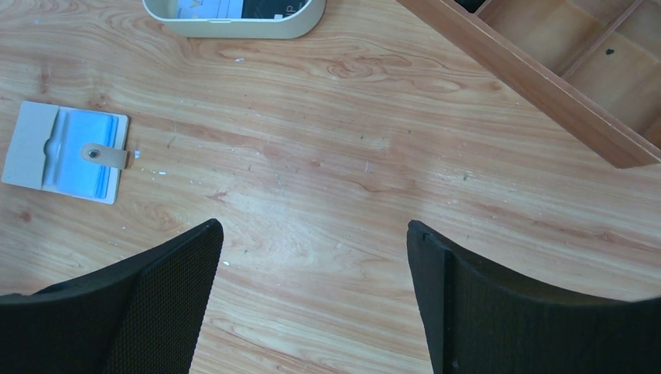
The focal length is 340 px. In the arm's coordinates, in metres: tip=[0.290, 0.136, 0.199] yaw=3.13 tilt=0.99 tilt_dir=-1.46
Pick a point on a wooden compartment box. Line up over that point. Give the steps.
Wooden compartment box: pixel (570, 50)
Spot straight below the gripper: (358, 225)
Gap right in the image ≈ 0.191 m
Gap up in the image ≈ 0.154 m
Image right, in the arm's axes = (cos(yaw), sin(yaw)) = (cos(3.13), sin(3.13)) = (-1.000, 0.012)
Image up, in the arm's axes = (-sin(yaw), cos(yaw)) = (-0.012, -1.000)
Move = gap right * image right + gap up * image up = 0.191 * (-1.000, 0.012) + 0.154 * (-0.012, -1.000) = (-0.193, -0.152) m
Goal = tip + move = (0.290, 0.136) + (-0.193, -0.152) = (0.097, -0.016) m
Distance to move = sqrt((-0.193)^2 + (-0.152)^2) = 0.246 m
Lined up before moving (within 0.02 m)? 0.246 >= 0.02, so no
